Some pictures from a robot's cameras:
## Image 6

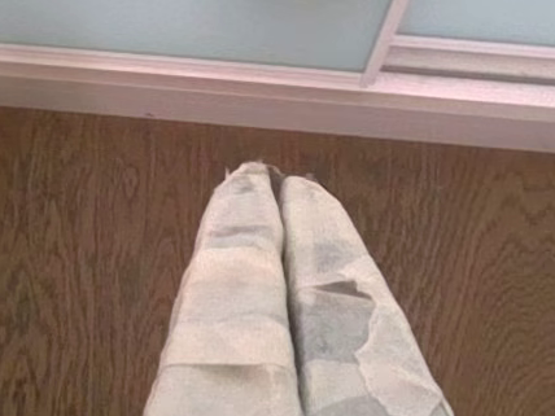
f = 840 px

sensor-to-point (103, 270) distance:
75.7 cm
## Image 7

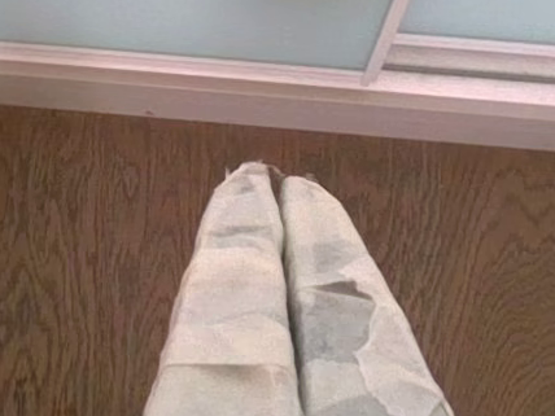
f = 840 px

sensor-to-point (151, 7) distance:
67.5 cm
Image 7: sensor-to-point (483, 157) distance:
85.7 cm
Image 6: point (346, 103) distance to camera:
79.7 cm
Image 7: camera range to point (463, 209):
83.6 cm
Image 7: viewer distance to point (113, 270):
75.7 cm
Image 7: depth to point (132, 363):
73.2 cm
